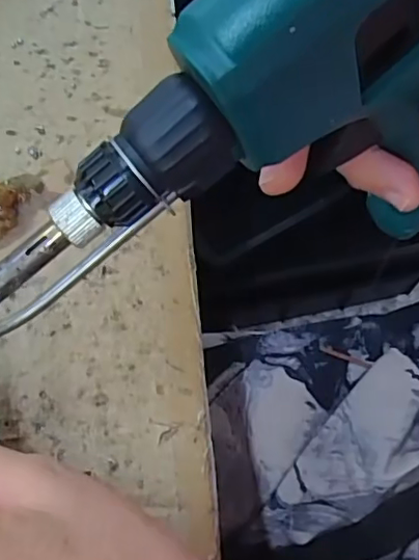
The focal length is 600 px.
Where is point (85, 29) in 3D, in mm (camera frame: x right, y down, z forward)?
(-58, -117, 280)

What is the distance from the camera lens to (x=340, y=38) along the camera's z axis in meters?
0.134

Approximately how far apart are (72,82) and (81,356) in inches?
5.10

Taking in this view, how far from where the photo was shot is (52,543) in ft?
0.373

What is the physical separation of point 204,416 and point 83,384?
42 mm

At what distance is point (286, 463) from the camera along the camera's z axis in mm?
374

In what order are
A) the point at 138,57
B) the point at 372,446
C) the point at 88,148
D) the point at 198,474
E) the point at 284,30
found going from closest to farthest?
the point at 284,30 → the point at 198,474 → the point at 88,148 → the point at 138,57 → the point at 372,446

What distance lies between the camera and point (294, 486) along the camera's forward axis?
0.371 meters

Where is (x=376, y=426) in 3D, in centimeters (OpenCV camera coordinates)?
(9.7, 8.6, 36.3)

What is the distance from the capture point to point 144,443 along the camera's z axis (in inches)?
7.59

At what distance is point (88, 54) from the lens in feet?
0.895

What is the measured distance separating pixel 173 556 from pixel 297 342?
0.304 metres

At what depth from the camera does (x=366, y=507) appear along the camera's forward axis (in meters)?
0.359

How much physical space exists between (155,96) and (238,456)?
0.280 metres

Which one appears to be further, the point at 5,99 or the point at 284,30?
the point at 5,99

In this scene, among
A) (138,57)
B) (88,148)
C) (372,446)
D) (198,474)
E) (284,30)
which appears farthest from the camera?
(372,446)

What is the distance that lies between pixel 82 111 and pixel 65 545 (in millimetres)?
190

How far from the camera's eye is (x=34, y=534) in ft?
0.373

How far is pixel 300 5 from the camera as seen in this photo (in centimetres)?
12.4

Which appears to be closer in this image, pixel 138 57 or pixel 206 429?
pixel 206 429

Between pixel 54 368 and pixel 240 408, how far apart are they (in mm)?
198

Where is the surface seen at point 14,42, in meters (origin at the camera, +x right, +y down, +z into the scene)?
(-0.091, -0.110, 0.274)

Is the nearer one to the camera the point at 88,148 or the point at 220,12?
the point at 220,12
